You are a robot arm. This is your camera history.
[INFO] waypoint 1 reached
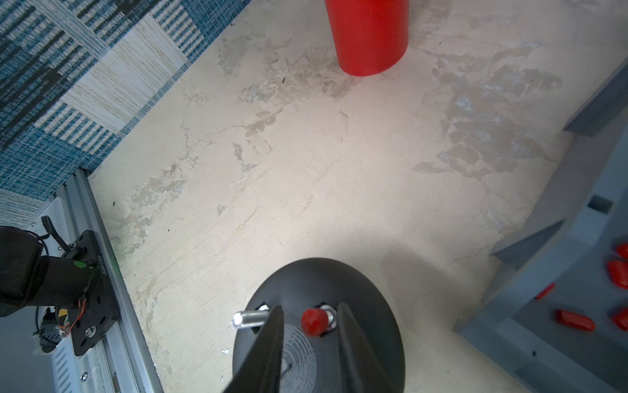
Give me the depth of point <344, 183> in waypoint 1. Roughly 10.9 inches.
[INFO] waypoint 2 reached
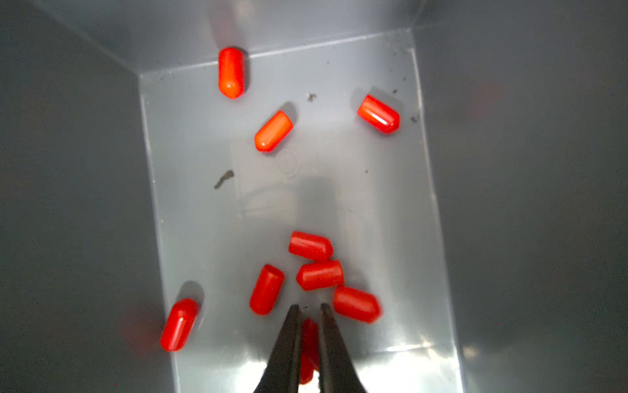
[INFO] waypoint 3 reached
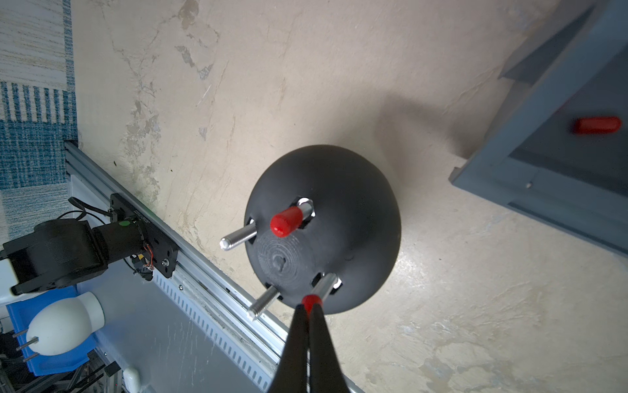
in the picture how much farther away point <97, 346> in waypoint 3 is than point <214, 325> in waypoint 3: Roughly 10.9 inches.
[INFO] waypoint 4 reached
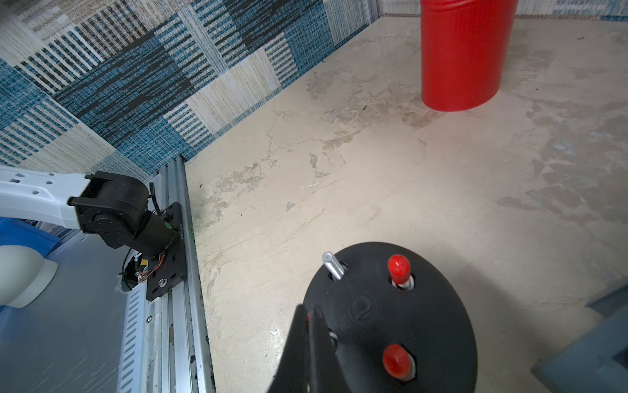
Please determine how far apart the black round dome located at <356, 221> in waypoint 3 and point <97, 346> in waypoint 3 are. Roughly 36.9 inches.
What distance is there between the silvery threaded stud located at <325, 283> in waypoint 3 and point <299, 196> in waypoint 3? Roughly 1.8 inches.
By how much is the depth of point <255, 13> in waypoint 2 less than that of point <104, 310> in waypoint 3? 19.7 inches.
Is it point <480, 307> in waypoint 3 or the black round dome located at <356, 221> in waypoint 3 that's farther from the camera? Point <480, 307> in waypoint 3.
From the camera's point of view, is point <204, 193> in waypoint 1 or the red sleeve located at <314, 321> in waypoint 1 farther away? Point <204, 193> in waypoint 1.
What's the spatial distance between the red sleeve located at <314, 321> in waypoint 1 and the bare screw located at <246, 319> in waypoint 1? Roughly 1.5 inches.
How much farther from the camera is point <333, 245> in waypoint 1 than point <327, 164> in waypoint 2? 5.8 inches.
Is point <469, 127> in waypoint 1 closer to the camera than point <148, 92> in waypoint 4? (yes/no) Yes.
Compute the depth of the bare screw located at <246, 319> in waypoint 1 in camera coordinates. Roughly 4.6 inches.
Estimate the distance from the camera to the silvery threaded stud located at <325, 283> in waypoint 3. Roughly 4.6 inches.
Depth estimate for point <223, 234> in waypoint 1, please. Roughly 12.2 inches.
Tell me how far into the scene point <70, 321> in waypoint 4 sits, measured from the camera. Roughly 16.0 inches.
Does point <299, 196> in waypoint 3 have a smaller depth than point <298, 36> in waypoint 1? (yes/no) Yes.
